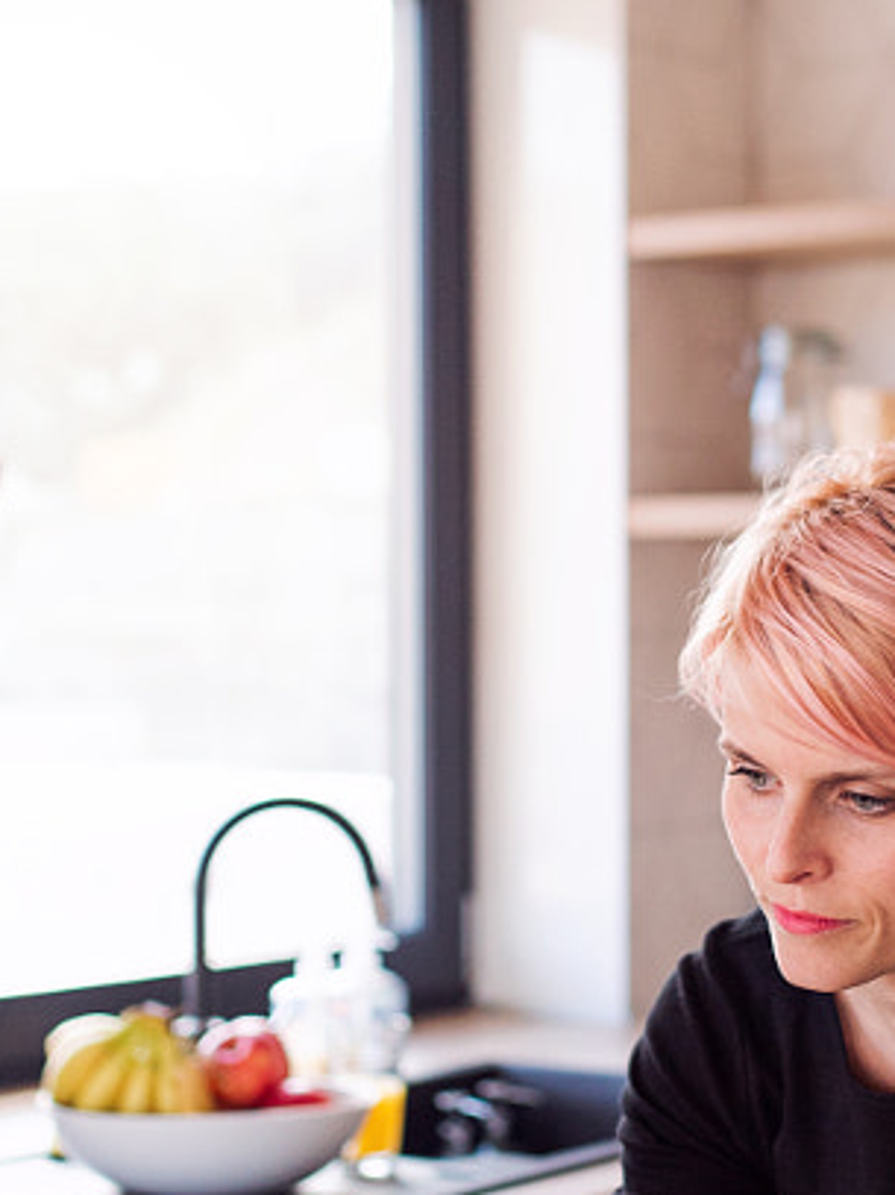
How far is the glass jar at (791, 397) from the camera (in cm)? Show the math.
Edge pixels: (789, 327), (768, 490)
Real size: about 21.0 cm
Size in the image = sqrt((789 - 768)^2 + (490 - 327)^2) = 164 px
Focal length: about 2800 px
Depth = focal length * real size / size in the image = 2800 * 21.0 / 164 = 358.5 cm
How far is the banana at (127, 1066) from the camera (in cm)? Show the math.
Edge pixels: (42, 1072), (205, 1072)
Real size: about 14.1 cm
Size in the image = 205 - 42 = 163 px
Depth = focal length * real size / size in the image = 2800 * 14.1 / 163 = 242.2 cm
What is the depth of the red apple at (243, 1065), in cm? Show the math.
Edge pixels: (199, 1064), (289, 1064)
Real size: about 7.9 cm
Size in the image = 289 - 199 = 90 px
Depth = focal length * real size / size in the image = 2800 * 7.9 / 90 = 245.8 cm
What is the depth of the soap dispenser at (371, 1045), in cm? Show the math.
Edge pixels: (374, 939), (382, 1180)
Real size: about 24.0 cm
Size in the image = sqrt((382 - 374)^2 + (1180 - 939)^2) = 241 px
Depth = focal length * real size / size in the image = 2800 * 24.0 / 241 = 278.8 cm
